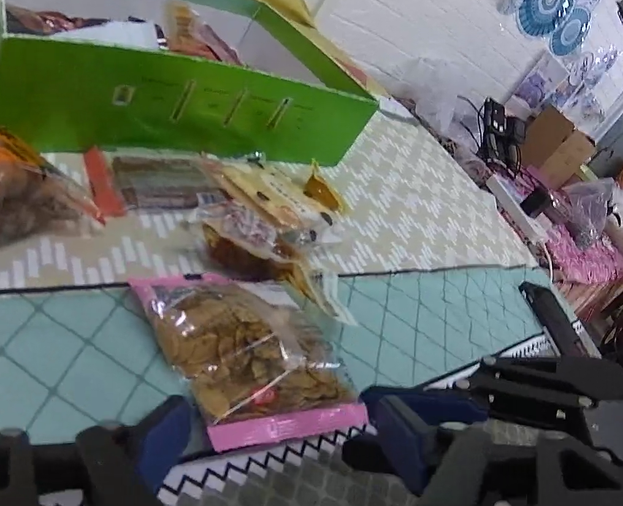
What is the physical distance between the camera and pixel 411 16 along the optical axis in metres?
0.981

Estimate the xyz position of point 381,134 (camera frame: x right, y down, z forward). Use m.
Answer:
(0.083, -0.141, 0.525)

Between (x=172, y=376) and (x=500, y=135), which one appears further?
(x=500, y=135)

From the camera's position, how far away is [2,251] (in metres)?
0.165

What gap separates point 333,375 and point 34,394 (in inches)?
4.78

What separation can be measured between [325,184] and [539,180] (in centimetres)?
131.3

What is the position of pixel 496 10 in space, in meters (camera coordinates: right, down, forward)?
(0.512, -0.681, 1.068)

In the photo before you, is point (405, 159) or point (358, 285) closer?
point (358, 285)

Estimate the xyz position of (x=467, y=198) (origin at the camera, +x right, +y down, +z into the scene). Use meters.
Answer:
(0.190, -0.069, 0.535)

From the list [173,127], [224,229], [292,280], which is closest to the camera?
[224,229]

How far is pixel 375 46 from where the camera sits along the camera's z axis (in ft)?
3.331

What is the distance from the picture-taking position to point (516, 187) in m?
1.131

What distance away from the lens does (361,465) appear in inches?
7.02

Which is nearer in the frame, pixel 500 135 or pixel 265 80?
pixel 265 80

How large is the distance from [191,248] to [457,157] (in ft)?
2.851

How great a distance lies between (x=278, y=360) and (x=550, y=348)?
323mm

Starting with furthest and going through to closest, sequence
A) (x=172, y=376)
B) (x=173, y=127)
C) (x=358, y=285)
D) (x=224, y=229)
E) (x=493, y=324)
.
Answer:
(x=493, y=324) → (x=358, y=285) → (x=173, y=127) → (x=224, y=229) → (x=172, y=376)

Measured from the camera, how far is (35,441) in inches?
4.86

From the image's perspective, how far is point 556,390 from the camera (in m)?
0.198

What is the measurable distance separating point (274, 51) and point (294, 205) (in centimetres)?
23.5

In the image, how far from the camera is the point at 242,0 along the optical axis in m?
0.422

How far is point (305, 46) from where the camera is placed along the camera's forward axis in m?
0.401

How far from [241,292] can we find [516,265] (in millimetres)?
378
